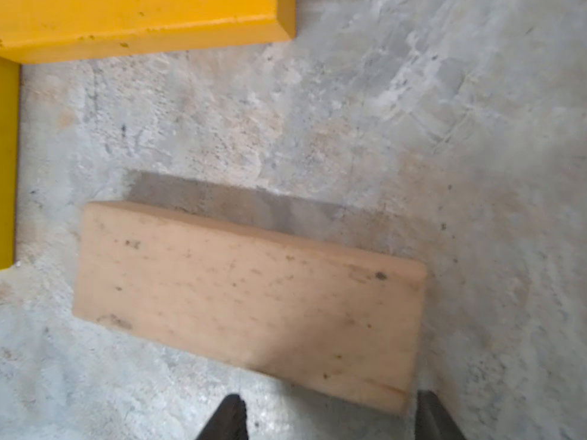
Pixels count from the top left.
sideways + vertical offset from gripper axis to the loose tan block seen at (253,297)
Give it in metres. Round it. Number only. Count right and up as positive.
(-0.02, 0.02)
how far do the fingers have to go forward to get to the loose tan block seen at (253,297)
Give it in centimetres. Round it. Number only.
1
